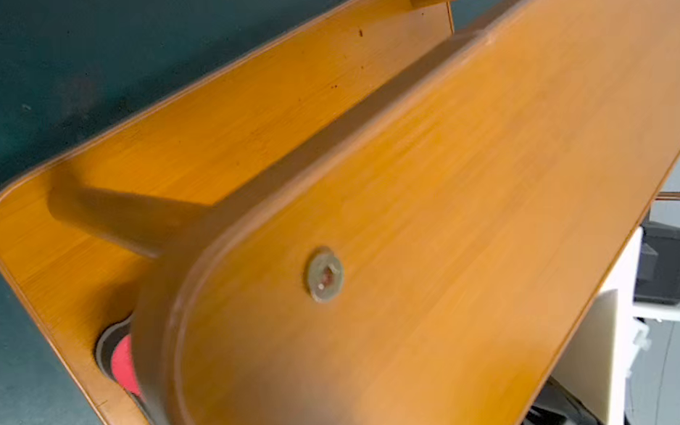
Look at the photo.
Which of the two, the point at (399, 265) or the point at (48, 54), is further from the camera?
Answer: The point at (48, 54).
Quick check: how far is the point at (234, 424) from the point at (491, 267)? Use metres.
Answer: 0.070 m.
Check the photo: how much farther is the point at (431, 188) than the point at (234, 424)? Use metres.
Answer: 0.029 m.
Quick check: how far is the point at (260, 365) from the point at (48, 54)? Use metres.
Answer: 0.157 m.
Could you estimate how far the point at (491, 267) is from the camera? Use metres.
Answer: 0.115 m.
